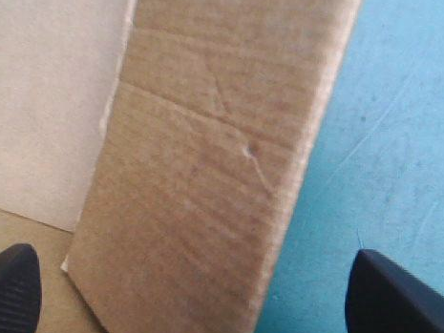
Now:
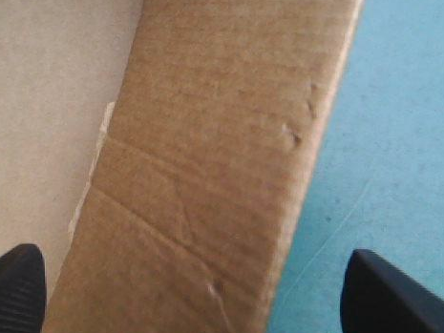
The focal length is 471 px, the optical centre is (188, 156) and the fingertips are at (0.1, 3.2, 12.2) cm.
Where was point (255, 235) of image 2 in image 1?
[292, 89]
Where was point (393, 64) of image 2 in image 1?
out of view
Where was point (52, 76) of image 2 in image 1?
out of view
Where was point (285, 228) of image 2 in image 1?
[325, 76]
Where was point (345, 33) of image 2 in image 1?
out of view
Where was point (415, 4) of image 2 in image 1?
out of view
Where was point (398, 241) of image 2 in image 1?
[436, 140]
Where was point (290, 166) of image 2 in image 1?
[334, 7]
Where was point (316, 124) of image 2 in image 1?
out of view
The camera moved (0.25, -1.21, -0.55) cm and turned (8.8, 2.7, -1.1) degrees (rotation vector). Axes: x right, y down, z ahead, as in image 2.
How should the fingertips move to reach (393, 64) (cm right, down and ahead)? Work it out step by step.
In image 1: out of view, so can't triangulate
Estimated depth ≈ 21.8 cm
Right of the camera = (x − centre x) × depth / focal length = (393 − 188) × 21.8 / 471 = 9.5 cm
Down from the camera = (y − centre y) × depth / focal length = (64 − 156) × 21.8 / 471 = -4.3 cm
Offset = (right, down, depth) − fingertips = (9.5, -4.3, 21.8) − (0.1, 3.2, 12.2) = (9.4, -7.5, 9.6) cm
Between the fingers? no
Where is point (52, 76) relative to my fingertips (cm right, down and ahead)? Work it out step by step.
In image 1: out of view, so can't triangulate
Estimated depth ≈ 23.5 cm
Right of the camera = (x − centre x) × depth / focal length = (52 − 188) × 23.5 / 471 = -6.8 cm
Down from the camera = (y − centre y) × depth / focal length = (76 − 156) × 23.5 / 471 = -4.0 cm
Offset = (right, down, depth) − fingertips = (-6.8, -4.0, 23.5) − (0.1, 3.2, 12.2) = (-6.9, -7.2, 11.3) cm
Between the fingers? no
